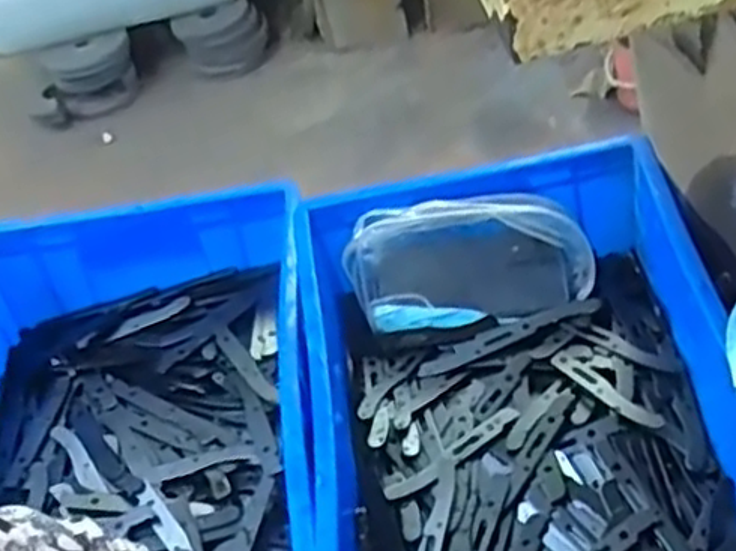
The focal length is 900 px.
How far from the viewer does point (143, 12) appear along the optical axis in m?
2.222

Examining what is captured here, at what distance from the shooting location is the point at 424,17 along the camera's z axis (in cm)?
232.0

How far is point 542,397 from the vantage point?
0.698m

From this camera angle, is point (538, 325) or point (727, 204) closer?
point (727, 204)

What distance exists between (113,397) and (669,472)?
457 mm

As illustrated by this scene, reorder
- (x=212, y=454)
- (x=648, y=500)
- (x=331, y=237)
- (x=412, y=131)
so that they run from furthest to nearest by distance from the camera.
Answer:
(x=412, y=131) → (x=331, y=237) → (x=212, y=454) → (x=648, y=500)

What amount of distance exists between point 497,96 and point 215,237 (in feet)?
4.512

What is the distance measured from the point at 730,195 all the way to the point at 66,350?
58.2 centimetres

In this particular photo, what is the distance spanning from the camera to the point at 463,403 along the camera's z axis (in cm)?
71.1

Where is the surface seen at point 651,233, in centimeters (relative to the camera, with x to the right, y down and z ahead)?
(23.7, -3.5, 74.4)

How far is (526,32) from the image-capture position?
38.8cm

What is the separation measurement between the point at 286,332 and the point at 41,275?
27.2 centimetres

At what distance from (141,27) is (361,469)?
1.806 meters

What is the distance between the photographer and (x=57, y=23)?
2241mm

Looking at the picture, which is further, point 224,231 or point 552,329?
point 224,231

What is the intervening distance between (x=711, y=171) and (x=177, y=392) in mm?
461

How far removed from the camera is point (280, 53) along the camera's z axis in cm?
235.8

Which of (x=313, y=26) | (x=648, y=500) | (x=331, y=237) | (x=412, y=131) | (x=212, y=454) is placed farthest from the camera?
(x=313, y=26)

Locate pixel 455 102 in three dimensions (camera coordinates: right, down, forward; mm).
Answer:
(208, -405, 2124)

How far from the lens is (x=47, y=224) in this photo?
792 millimetres

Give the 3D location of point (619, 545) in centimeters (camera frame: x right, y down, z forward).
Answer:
(17.2, 18.5, 59.9)

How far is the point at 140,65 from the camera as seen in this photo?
2255mm

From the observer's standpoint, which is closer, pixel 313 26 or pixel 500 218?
pixel 500 218
